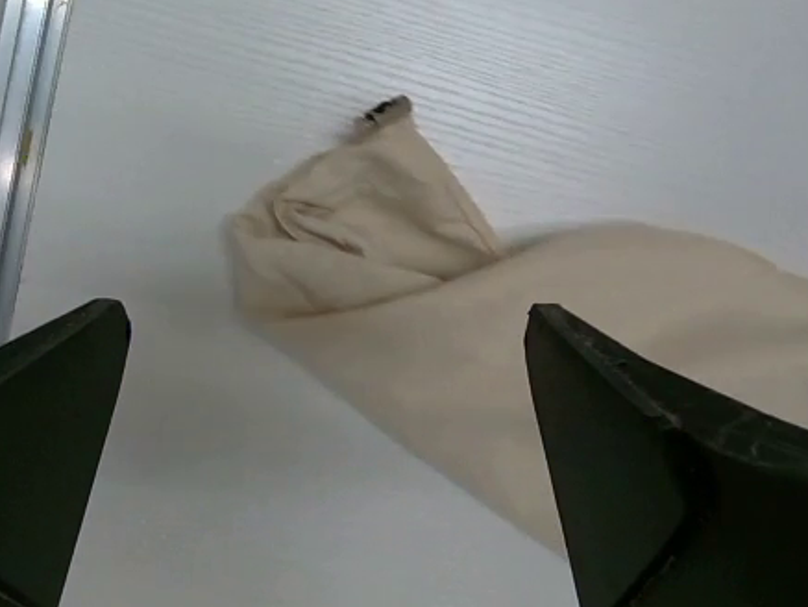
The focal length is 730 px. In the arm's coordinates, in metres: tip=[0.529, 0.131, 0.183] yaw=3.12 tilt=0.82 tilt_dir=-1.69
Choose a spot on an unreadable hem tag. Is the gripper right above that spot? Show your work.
Unreadable hem tag: at (387, 111)
Spot straight below the gripper: (304, 252)
Offset right in the picture: about 0.034 m
Offset up in the picture: about 0.058 m
Picture right, in the arm's axes = (cos(yaw), sin(yaw)) = (cos(3.12), sin(3.12)) = (-1.000, 0.022)
Picture up, in the arm's axes = (-sin(yaw), cos(yaw)) = (-0.022, -1.000)
Move = offset right * picture right + offset up * picture up = 0.034 * (-1.000, 0.022) + 0.058 * (-0.022, -1.000) = (-0.035, -0.057) m
Goal = tip + move = (0.529, 0.131) + (-0.035, -0.057) = (0.494, 0.074) m
Length of the move = sqrt((-0.035)^2 + (-0.057)^2) = 0.067 m
Lined up (within 0.02 m)? 0.067 >= 0.02, so no
